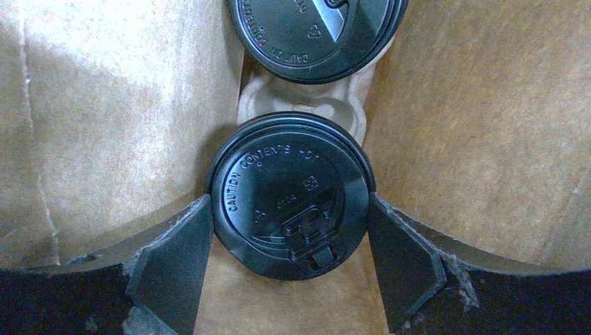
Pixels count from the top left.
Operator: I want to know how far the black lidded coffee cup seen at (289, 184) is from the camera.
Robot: 145 millimetres
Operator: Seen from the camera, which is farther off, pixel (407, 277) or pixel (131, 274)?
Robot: pixel (407, 277)
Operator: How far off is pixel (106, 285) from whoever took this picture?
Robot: 61 millimetres
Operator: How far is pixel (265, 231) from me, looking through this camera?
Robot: 150 millimetres
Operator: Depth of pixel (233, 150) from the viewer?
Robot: 140 millimetres
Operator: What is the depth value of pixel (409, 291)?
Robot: 93 millimetres
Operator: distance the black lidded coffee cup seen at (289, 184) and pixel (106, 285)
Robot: 93 millimetres
